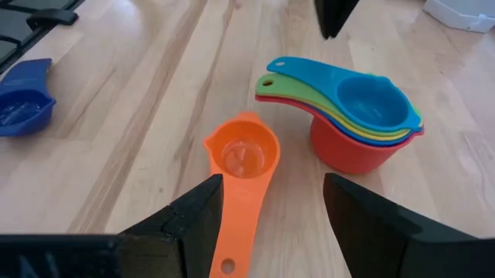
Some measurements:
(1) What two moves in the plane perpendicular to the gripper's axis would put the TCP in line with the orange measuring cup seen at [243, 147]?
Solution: The gripper should go 1.6 cm to the left and 3.2 cm down.
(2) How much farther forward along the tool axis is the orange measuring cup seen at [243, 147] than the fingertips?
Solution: Looks like 12.2 cm.
